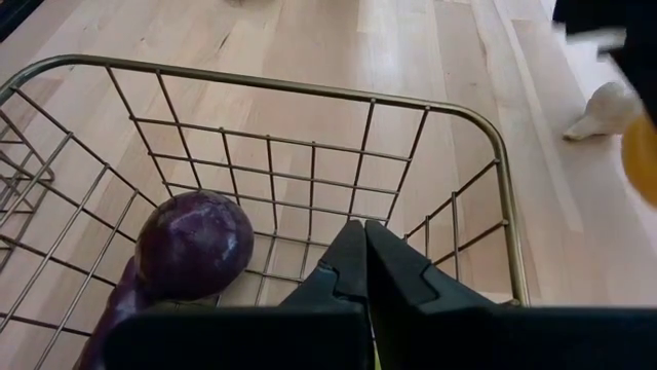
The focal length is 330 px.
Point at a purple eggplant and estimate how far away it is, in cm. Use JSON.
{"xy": [195, 241], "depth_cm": 18.5}
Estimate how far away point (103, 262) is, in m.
0.23
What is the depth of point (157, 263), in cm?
18.3
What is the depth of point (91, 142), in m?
0.29
